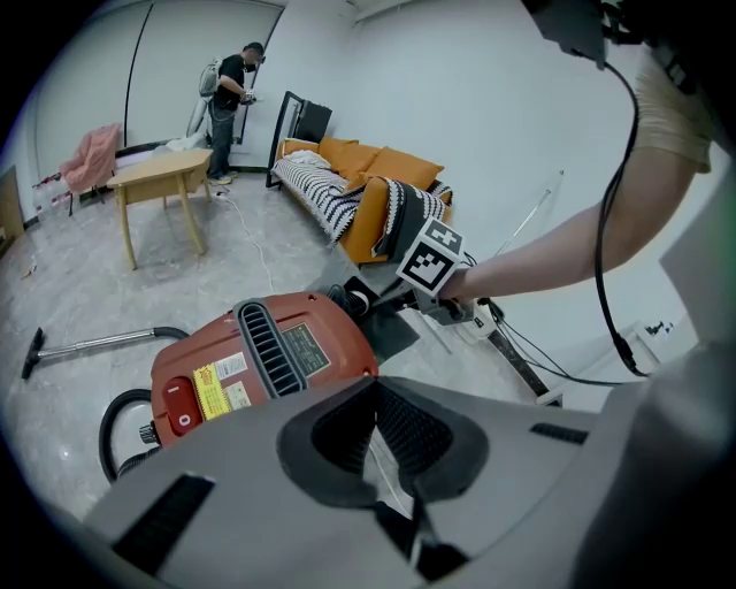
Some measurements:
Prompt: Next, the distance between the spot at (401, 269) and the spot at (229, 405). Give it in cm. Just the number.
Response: 24.5

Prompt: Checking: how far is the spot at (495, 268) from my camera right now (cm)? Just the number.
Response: 21.6

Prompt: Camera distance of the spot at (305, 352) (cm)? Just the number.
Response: 17.2

